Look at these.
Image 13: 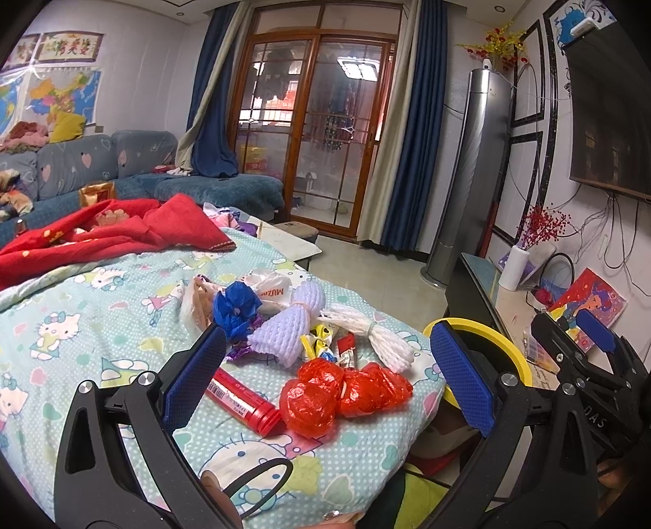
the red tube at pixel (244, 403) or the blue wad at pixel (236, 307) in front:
the red tube
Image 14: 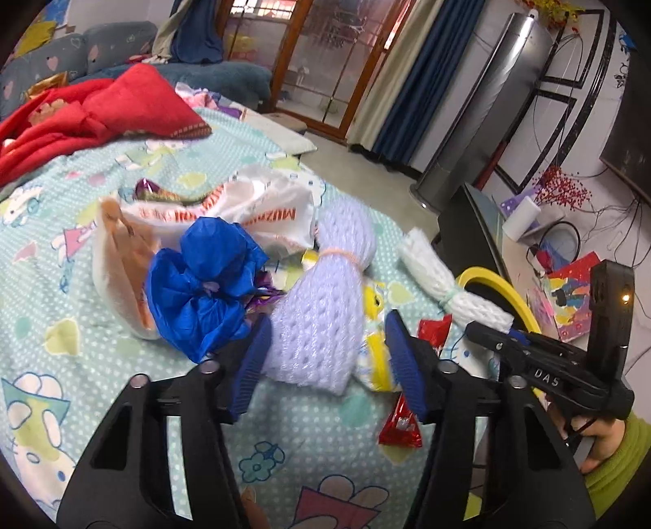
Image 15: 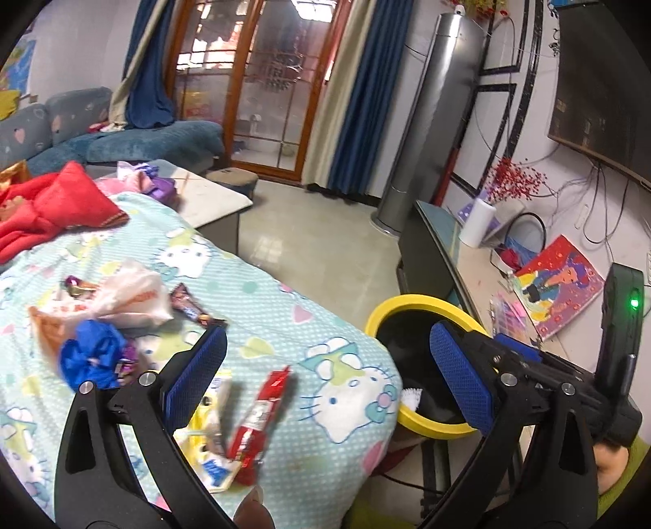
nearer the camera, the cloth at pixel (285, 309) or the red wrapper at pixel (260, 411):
the red wrapper
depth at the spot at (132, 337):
19.0cm
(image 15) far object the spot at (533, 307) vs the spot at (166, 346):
the spot at (533, 307)
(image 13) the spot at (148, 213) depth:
48.0cm
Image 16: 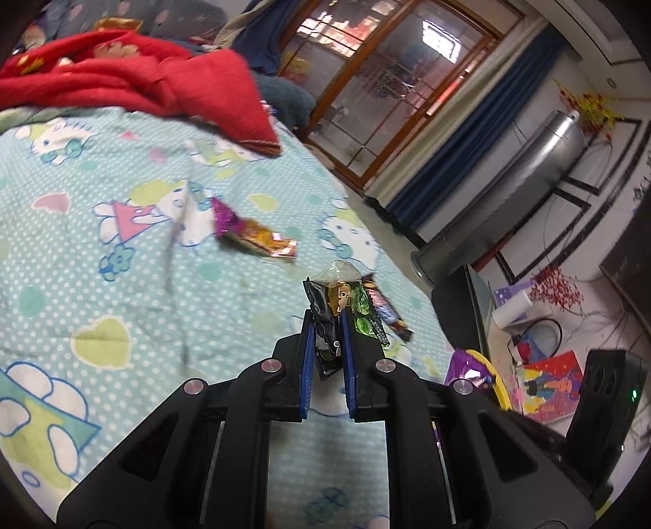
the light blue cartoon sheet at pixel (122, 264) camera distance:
11.2cm
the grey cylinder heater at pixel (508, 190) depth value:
134.0cm
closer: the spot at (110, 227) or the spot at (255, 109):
the spot at (110, 227)
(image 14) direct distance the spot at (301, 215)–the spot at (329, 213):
2.5cm
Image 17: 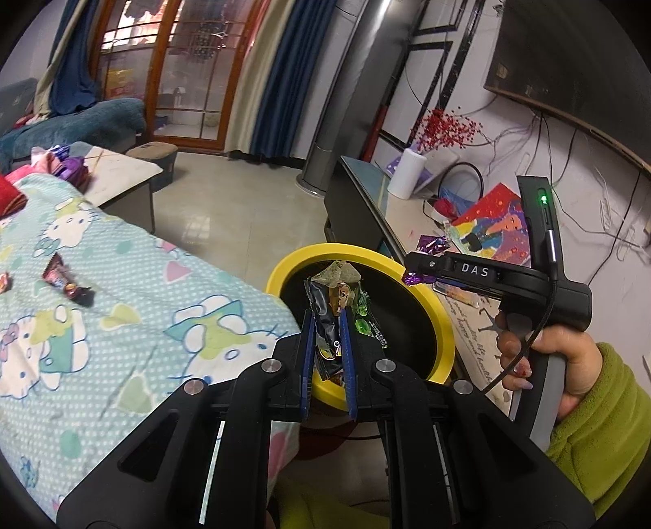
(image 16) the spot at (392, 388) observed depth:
6.8cm
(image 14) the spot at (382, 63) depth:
145.3cm
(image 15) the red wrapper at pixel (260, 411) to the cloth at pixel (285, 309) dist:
13.1cm
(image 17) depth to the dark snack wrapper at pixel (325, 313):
11.3cm
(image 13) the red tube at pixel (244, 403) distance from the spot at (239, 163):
287.0cm
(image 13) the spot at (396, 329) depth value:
37.4cm
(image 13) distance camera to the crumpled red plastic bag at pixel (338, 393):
20.6cm
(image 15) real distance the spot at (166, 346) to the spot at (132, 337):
4.1cm
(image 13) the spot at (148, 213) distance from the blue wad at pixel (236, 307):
40.8cm
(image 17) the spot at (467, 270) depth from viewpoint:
15.7cm
